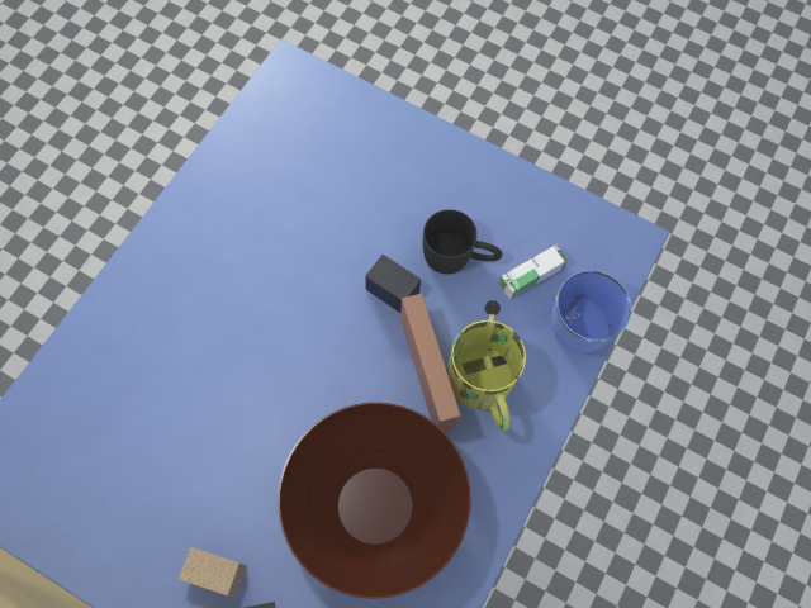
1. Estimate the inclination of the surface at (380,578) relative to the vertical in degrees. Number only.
37
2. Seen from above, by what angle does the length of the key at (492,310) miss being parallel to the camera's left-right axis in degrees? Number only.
88
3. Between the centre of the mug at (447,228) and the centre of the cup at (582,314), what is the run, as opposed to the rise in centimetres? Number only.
21.5
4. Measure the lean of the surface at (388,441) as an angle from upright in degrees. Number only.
42
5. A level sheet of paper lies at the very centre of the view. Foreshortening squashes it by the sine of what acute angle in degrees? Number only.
69
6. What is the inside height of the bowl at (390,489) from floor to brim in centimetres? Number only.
8.6
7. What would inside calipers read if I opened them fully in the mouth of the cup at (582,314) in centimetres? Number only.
9.5
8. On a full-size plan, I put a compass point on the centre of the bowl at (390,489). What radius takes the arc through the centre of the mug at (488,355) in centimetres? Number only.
22.1
